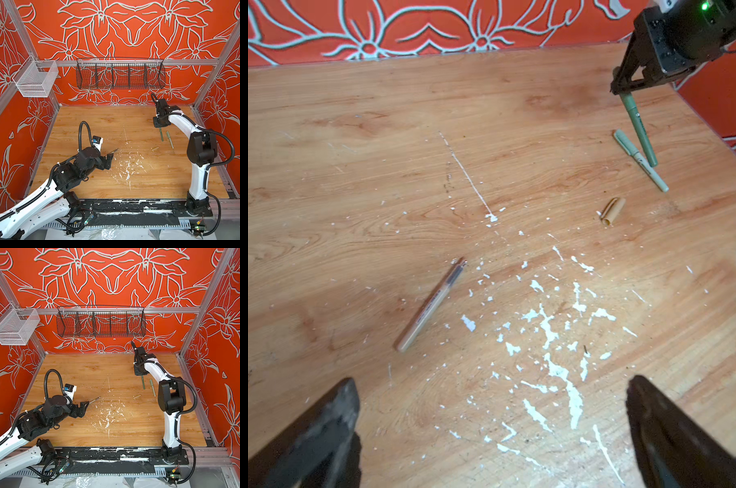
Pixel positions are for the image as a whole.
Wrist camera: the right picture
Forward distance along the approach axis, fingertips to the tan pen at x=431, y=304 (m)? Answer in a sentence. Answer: Moving straight along its axis, the tool tip reaches the level of the tan pen at x=431, y=304 after 0.184 meters.
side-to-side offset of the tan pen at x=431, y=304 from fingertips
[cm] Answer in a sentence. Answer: Taken left-right from the claw, the tan pen at x=431, y=304 is located 6.3 centimeters to the left.
